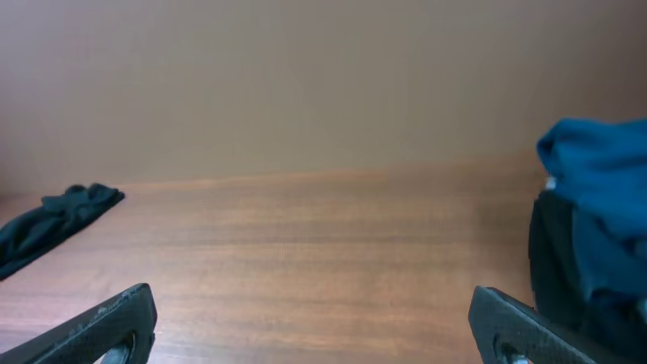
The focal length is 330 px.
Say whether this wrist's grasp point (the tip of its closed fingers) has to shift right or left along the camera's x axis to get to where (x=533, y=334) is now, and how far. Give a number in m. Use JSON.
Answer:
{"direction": "right", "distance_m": 0.046}

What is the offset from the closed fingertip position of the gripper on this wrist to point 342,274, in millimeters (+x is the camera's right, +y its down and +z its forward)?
(25, 71, 277)

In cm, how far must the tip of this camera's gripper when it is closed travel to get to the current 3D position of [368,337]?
23.1

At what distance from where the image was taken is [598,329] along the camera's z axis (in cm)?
24.0

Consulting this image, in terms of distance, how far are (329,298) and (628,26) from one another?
53.6 cm

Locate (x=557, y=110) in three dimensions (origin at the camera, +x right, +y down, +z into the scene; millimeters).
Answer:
(375, -111, 512)

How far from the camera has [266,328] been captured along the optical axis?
1.061ft

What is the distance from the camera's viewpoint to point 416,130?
0.569 metres

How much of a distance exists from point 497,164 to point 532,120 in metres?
0.088

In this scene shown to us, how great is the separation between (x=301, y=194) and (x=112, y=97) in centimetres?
42.6

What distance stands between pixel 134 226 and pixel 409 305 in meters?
0.469

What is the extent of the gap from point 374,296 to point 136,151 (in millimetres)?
601

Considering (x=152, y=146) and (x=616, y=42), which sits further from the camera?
(x=152, y=146)

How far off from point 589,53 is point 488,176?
220 millimetres

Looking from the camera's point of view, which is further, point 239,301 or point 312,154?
point 312,154

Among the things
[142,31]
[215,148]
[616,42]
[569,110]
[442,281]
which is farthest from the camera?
[215,148]

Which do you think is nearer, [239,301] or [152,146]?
[239,301]

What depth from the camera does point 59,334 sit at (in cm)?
6.3

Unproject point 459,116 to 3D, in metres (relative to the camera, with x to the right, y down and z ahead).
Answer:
(0.231, -0.107, 0.543)

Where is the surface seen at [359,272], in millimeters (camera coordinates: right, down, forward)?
(44, 103, 371)

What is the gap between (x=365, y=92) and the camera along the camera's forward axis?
0.548 metres

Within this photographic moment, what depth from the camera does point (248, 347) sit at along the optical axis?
0.307 m

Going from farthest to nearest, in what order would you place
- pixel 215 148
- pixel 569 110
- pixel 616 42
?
pixel 215 148 → pixel 569 110 → pixel 616 42

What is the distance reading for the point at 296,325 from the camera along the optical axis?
321 mm

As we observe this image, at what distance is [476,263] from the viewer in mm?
351

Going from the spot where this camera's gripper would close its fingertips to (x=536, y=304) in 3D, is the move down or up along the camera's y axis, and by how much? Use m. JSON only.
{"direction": "down", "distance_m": 0.075}

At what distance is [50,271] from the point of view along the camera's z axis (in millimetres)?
480
